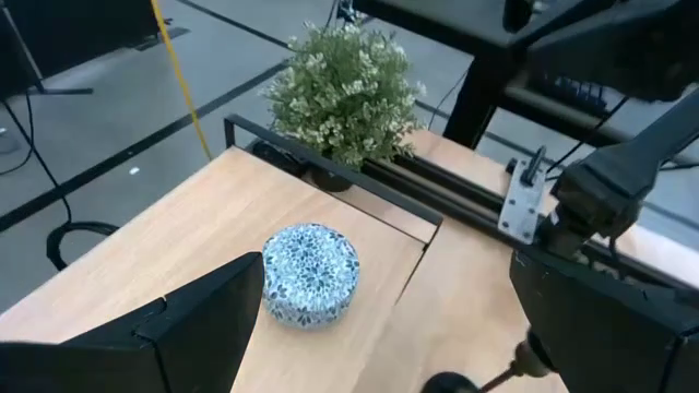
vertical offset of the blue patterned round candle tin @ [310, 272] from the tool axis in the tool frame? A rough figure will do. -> It's 6 centimetres down.
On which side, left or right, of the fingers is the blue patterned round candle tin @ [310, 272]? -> Left!
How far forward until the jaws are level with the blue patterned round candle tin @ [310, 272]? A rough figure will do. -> Close to 8 centimetres.
